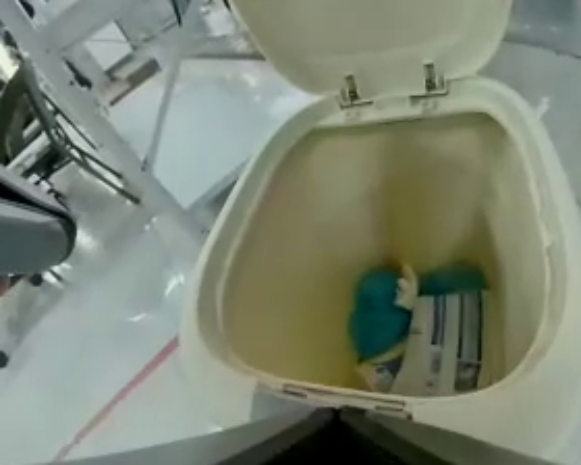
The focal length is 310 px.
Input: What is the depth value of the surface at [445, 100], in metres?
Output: 0.200 metres
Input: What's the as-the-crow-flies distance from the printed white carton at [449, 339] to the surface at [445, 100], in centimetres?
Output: 27.5 centimetres
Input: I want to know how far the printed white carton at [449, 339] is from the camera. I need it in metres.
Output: 0.332 metres
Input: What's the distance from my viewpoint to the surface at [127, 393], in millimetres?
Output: 746 millimetres
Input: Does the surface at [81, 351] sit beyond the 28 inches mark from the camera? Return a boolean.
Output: true
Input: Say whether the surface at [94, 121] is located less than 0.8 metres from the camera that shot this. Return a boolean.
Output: true
